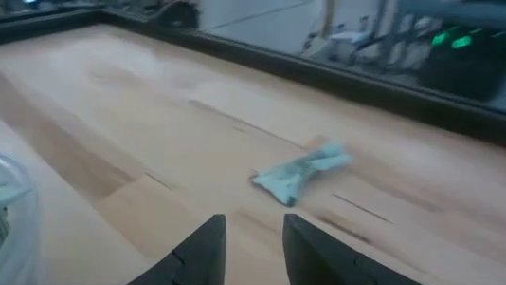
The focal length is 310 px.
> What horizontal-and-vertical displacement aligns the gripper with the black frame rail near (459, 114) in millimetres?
164 mm to the right, 17 mm up
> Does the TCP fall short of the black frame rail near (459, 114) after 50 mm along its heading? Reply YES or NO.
YES
